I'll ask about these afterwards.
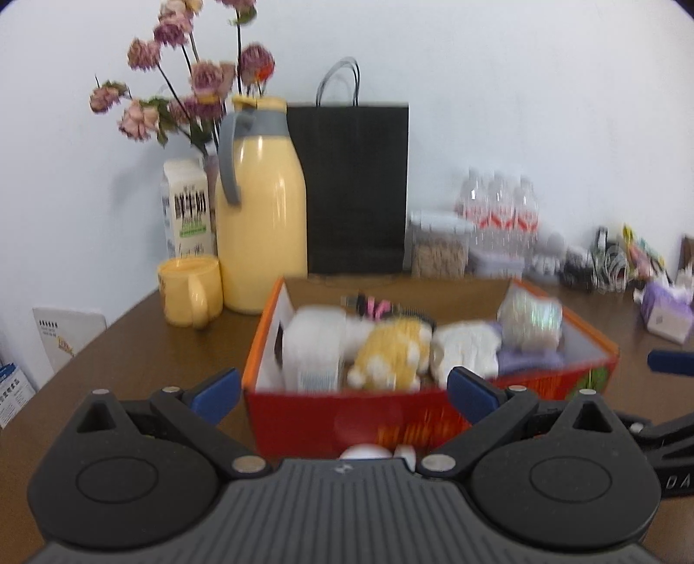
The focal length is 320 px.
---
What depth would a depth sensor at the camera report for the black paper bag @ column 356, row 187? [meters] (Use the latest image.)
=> about 0.542 m
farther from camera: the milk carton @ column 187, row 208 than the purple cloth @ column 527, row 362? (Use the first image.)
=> yes
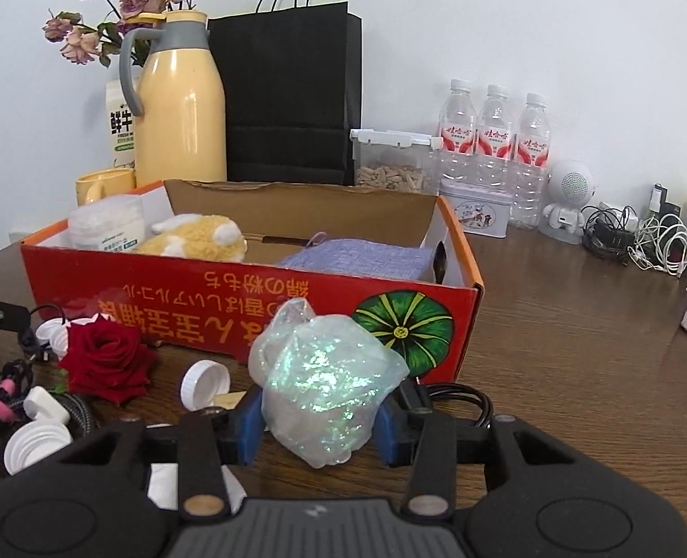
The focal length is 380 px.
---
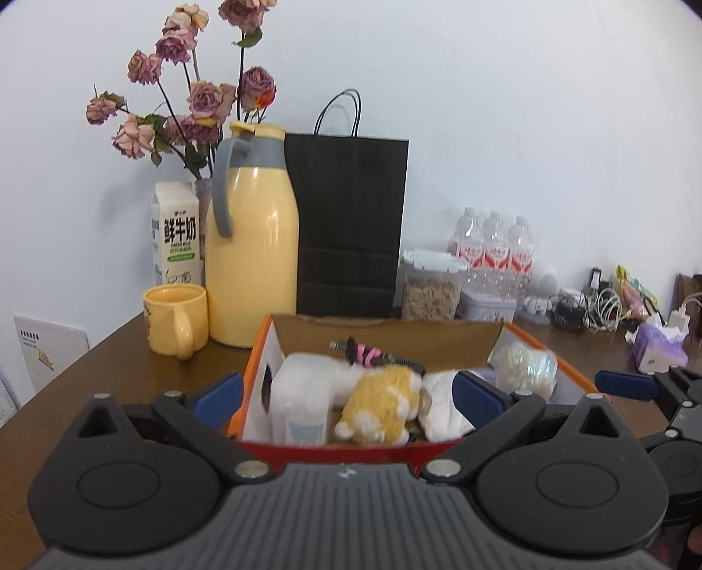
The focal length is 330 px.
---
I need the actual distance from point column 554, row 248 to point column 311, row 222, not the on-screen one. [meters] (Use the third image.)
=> about 0.577 m
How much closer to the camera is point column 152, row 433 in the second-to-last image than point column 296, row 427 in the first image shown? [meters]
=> 0.123 m
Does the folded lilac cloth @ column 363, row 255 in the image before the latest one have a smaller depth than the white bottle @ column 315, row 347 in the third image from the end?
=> no
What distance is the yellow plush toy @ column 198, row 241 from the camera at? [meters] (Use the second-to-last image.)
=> about 0.284 m
